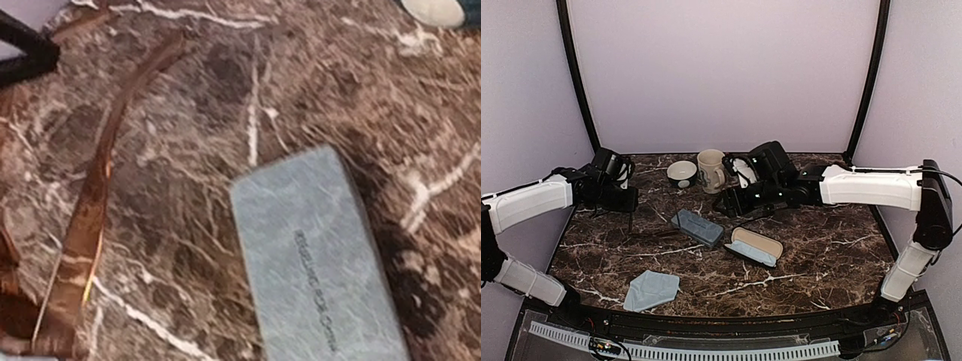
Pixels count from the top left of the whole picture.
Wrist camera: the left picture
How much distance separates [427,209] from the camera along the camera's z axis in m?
0.276

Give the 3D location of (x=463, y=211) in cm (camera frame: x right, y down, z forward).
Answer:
(12.4, 1.6, 26.7)

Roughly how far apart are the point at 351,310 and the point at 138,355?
14.8 centimetres

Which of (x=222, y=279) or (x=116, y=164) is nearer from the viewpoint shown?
(x=222, y=279)

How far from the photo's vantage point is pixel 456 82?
1.006 ft

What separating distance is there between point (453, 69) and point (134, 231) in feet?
0.797

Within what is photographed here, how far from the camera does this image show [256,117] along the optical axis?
14.07 inches

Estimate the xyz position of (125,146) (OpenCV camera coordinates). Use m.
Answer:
(-0.091, -0.028, 0.399)

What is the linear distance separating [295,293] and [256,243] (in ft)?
0.119

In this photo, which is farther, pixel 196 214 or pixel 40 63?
pixel 196 214

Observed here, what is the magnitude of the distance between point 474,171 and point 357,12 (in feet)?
0.524

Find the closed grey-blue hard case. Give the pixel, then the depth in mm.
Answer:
(323, 303), 240 mm

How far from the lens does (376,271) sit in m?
0.237

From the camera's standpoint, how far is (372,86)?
1.087 ft

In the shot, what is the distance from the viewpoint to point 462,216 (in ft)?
0.871

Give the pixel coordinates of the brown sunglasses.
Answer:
[82, 237]

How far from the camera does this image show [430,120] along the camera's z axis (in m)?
0.301

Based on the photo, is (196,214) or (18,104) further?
(18,104)

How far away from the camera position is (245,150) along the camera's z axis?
348mm
